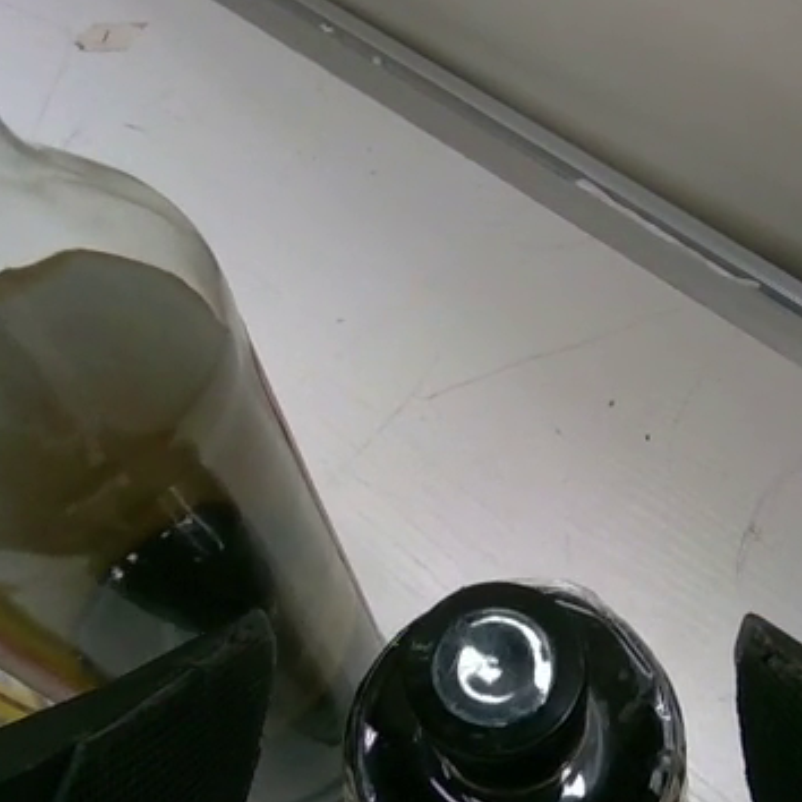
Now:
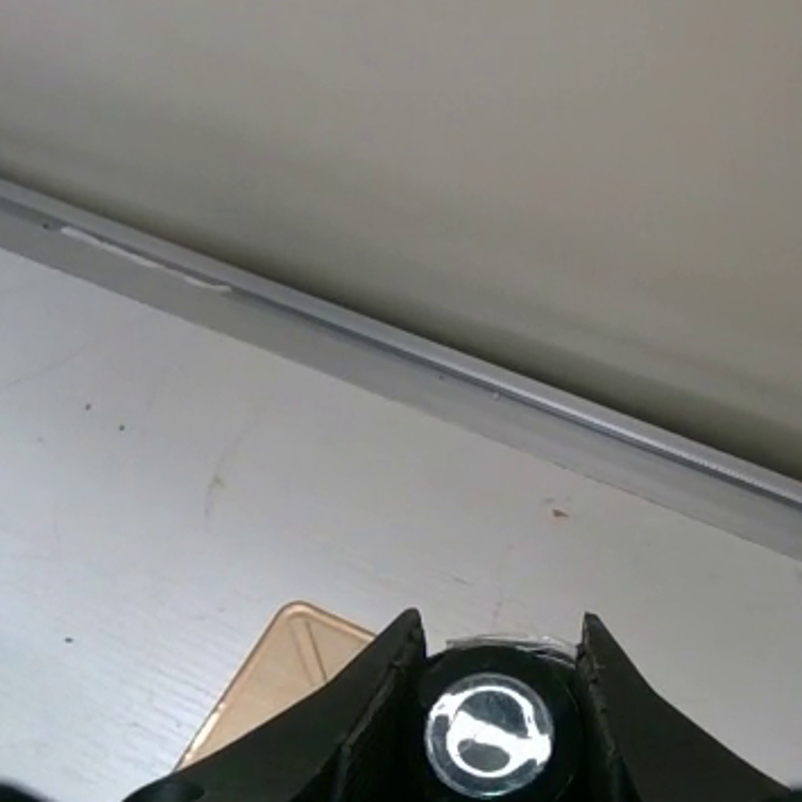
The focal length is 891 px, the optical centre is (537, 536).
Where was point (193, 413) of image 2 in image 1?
[727, 437]
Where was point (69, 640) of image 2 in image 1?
hidden
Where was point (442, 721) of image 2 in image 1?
moved
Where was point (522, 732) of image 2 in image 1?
moved
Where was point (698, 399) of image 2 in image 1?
out of view
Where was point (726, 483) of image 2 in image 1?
out of view
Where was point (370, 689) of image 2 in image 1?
on the gripper
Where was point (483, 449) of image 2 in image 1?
out of view
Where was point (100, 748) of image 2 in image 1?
out of view
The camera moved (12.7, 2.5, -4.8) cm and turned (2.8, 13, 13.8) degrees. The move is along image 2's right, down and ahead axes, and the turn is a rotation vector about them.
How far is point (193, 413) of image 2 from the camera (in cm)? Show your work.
In image 1: (727, 437)
Lens distortion: small
Without the rotation = (727, 437) rotated by (-2.8, -13, -13.8) degrees = (500, 465)
Shift in x = 500 - 193 = 307 px
Pixels from centre = 500 - 537 = -37 px
Depth = (focal length × move right - pixels from centre × move ahead) / shift = (891 × 12.7 - (-37) × (-4.8)) / 307 = (11315.7 - 177.6) / 307 = 11138.1 / 307 = 36.3 cm
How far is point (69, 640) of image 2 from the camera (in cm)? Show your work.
In image 1: hidden, so can't triangulate
Depth by eye ≈ 30.7 cm
